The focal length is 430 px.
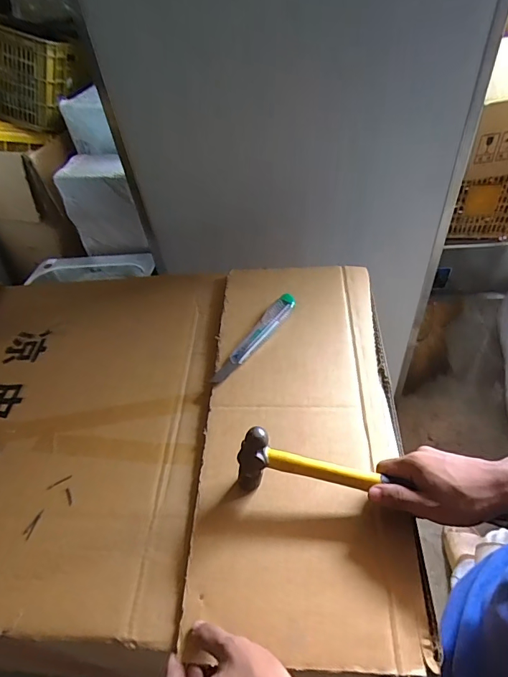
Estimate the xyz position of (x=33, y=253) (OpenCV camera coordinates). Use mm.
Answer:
(-964, -372, 1872)

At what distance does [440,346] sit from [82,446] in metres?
1.49

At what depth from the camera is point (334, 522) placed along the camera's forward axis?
18.46 inches

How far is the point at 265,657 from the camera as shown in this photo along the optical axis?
35.6 cm

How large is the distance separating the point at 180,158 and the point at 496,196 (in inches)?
48.77

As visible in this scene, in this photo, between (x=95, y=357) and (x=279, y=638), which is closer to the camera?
(x=279, y=638)

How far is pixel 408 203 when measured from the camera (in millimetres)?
985

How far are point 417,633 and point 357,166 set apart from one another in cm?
77.8

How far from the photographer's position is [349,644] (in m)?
0.40

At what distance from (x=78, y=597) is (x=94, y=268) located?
1343 millimetres

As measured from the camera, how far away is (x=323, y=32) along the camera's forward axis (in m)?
0.53

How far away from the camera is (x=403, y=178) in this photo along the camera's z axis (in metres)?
0.92

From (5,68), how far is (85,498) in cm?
164.3

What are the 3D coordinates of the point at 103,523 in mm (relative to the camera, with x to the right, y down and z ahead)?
(-178, 219, 507)

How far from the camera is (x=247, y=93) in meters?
0.68

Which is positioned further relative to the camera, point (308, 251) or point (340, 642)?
point (308, 251)

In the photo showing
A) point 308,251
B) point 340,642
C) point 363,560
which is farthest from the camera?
point 308,251

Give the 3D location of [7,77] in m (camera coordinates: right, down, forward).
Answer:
(-0.876, -0.927, 1.525)

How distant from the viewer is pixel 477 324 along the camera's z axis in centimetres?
177.5

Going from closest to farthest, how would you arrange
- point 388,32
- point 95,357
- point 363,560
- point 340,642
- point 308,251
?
point 340,642
point 363,560
point 388,32
point 95,357
point 308,251

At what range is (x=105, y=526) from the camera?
1.654ft

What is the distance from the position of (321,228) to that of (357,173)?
15.6cm

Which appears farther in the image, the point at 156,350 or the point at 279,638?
the point at 156,350
